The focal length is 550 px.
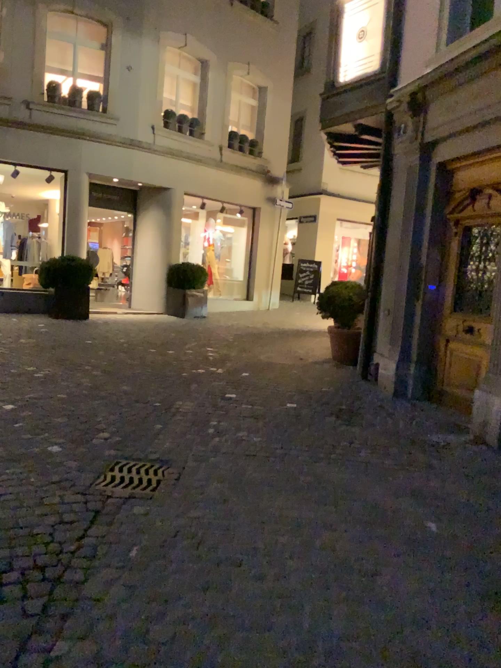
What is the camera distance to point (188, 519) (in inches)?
109

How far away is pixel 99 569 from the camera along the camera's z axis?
2.29 meters

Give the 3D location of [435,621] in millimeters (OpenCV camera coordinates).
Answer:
(697, 1102, 2055)

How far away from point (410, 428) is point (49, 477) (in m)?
2.91

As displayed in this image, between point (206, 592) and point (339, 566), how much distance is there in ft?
2.00

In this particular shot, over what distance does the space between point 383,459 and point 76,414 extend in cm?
233

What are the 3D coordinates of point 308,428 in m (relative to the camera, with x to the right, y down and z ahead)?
(0.47, 0.82, 4.44)

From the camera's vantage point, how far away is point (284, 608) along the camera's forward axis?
2088mm

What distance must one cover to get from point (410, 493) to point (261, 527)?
40.3 inches

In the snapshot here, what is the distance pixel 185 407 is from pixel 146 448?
97 centimetres

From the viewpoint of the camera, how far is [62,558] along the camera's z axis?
7.70 ft

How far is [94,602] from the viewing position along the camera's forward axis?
6.81 ft

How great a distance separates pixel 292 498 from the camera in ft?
10.1

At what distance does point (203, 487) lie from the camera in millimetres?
3172

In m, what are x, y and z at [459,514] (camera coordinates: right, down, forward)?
(1.14, 1.02, 2.98)

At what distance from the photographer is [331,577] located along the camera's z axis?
2318 mm

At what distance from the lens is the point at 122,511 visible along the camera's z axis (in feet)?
9.23
